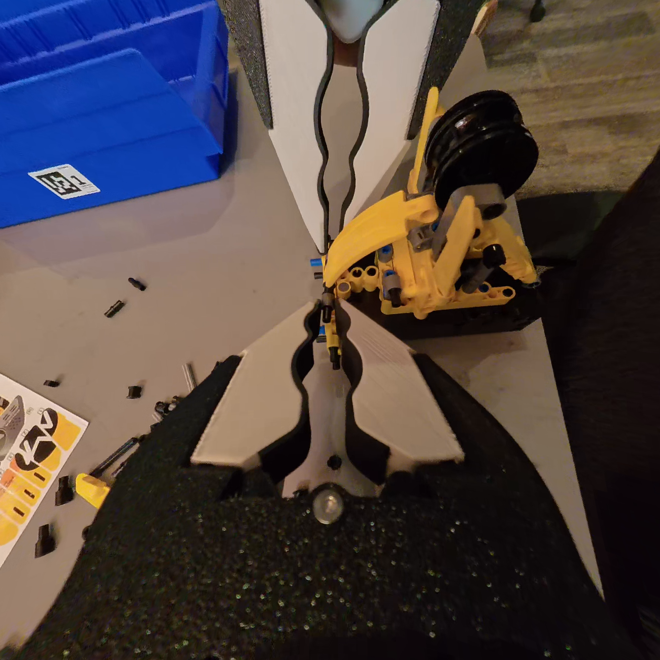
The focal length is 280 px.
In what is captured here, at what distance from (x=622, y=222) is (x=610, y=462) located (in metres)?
0.155

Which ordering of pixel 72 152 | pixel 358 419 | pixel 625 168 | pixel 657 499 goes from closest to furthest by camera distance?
pixel 358 419, pixel 657 499, pixel 72 152, pixel 625 168

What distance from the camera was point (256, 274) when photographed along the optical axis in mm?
222

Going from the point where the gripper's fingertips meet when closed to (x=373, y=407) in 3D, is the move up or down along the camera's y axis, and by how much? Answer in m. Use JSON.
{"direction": "down", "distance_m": 0.036}

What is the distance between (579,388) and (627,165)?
56.62 inches

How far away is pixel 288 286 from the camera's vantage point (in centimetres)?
21.3

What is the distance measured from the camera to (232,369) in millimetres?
89

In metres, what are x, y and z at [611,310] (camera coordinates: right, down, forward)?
(0.184, -0.013, 0.181)

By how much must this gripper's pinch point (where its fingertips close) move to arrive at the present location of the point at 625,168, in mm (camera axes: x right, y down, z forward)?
(1102, -588, 880)

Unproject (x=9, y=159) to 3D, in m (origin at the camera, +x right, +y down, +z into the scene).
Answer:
(-0.258, -0.138, 0.223)

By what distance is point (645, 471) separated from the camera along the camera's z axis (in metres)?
0.143

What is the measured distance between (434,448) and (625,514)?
0.165m

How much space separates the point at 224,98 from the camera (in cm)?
26.3

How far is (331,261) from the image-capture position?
13.7 centimetres

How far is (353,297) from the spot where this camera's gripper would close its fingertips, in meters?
0.013

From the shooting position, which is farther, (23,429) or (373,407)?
(23,429)

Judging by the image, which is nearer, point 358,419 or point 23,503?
point 358,419

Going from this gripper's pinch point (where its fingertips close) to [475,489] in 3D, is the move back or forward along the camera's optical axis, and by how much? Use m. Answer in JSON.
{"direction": "back", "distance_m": 0.094}

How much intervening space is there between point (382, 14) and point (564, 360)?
0.218 meters

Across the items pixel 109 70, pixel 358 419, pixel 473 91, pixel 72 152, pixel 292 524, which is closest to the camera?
pixel 292 524

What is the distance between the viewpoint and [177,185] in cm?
26.7

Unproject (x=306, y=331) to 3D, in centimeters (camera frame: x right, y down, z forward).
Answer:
(-0.9, 0.1, 10.8)

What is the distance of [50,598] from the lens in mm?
160

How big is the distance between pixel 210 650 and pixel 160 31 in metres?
0.481

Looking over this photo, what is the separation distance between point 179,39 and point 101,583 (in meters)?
0.466

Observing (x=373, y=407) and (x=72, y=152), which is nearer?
(x=373, y=407)

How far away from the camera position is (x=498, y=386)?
165mm
